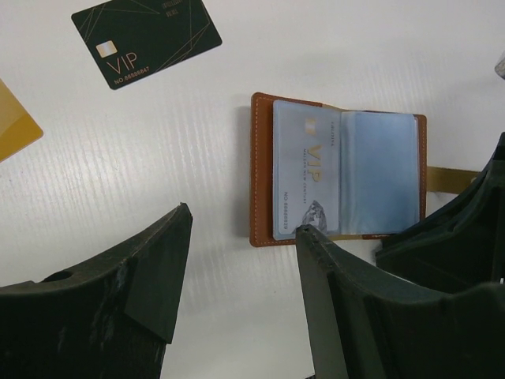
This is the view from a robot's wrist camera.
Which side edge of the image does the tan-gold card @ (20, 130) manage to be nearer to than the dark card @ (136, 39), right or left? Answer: Left
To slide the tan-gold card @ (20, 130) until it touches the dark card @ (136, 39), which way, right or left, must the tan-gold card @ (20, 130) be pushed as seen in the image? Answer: Right
